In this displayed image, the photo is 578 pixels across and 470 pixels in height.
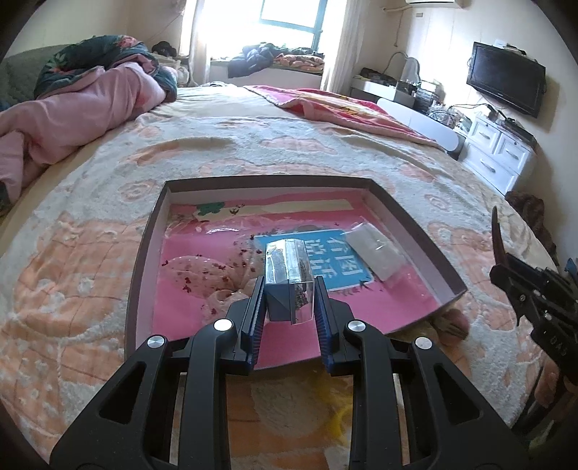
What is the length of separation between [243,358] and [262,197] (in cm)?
24.7

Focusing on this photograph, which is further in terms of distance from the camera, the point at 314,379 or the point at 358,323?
the point at 314,379

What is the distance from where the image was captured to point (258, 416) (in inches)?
4.28

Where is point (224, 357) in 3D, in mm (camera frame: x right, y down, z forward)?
(-21, 42, 63)

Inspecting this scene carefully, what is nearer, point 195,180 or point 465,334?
point 465,334

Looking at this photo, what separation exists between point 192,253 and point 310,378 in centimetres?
15.8

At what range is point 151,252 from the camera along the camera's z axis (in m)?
0.18

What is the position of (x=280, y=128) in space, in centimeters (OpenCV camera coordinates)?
(-2.0, -27.3, 55.7)

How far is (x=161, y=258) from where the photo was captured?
0.20 m

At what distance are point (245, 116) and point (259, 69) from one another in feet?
6.91

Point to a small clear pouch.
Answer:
(376, 249)

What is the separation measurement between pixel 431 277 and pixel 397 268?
5.5cm

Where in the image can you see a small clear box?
(289,278)

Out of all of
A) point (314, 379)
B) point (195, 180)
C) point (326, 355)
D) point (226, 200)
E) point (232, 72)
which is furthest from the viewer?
point (232, 72)

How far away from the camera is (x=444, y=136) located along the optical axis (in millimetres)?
1350

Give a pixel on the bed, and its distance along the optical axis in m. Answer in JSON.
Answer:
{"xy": [108, 224], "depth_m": 0.226}

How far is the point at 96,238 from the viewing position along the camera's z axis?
8.01 inches

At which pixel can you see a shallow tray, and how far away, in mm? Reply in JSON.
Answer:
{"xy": [415, 231], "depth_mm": 250}

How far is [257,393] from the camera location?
122 mm

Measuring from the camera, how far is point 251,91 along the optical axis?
1.16m

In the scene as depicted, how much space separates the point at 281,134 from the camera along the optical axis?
52.2 centimetres
